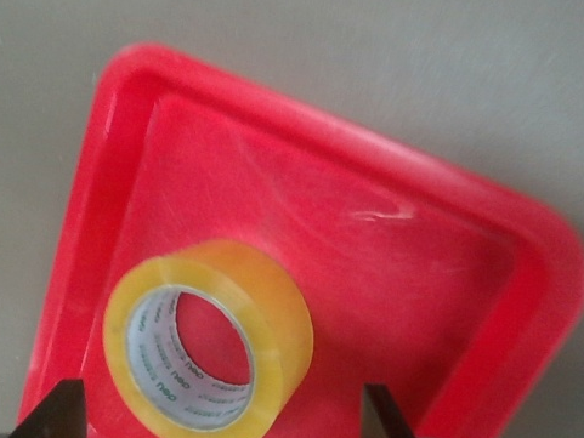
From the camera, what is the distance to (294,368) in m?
0.24

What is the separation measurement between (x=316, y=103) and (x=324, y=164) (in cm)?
3.3

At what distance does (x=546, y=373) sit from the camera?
23.5 centimetres

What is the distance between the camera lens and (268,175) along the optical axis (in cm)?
26.7

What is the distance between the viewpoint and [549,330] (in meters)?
0.20

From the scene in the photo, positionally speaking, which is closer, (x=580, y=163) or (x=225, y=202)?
(x=580, y=163)

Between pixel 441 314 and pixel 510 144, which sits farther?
pixel 441 314

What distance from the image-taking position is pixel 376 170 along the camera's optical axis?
223 millimetres

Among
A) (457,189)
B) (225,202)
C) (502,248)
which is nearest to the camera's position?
(457,189)

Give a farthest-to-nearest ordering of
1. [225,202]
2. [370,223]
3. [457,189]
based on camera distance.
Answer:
[225,202]
[370,223]
[457,189]

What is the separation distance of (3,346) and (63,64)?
0.780 ft

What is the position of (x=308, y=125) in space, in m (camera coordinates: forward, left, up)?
(0.226, -0.008, 0.045)

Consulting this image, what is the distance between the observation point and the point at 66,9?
0.30m

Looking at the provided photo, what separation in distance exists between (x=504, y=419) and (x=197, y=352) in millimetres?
181

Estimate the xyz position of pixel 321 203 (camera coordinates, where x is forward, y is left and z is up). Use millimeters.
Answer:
(259, -15, 9)

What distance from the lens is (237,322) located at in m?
0.23

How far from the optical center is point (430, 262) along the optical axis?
24.3cm

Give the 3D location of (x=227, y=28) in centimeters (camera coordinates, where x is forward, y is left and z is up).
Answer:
(26.3, 3.7, 10.8)

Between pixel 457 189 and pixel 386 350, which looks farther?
pixel 386 350

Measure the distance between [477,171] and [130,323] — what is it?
199mm

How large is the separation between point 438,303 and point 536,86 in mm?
112

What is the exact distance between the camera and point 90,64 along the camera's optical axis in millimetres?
299

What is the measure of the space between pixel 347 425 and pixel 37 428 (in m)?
0.20
